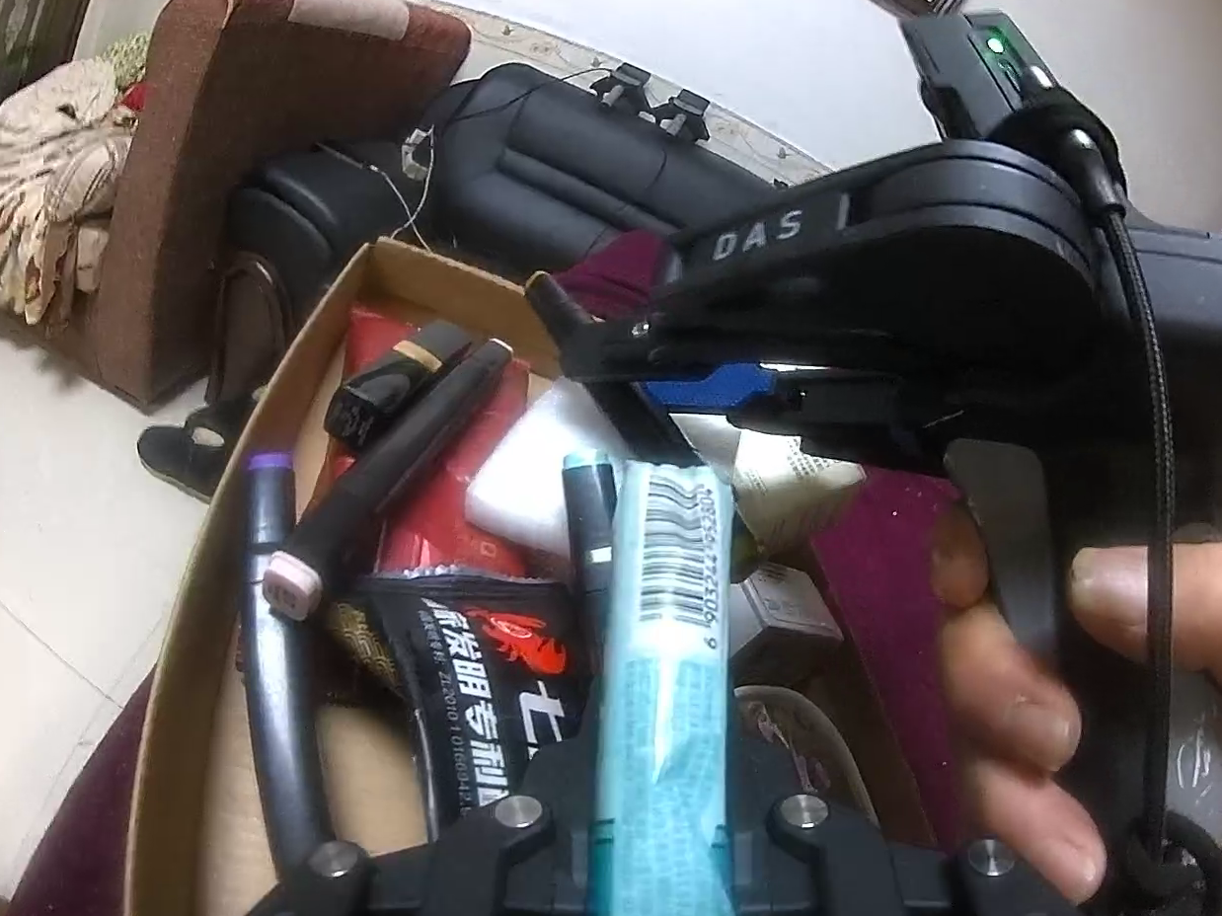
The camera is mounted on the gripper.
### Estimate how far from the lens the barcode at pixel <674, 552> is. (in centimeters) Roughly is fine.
11 cm

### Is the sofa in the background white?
no, it's black

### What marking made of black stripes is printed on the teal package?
a barcode

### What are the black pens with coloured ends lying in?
a cardboard box

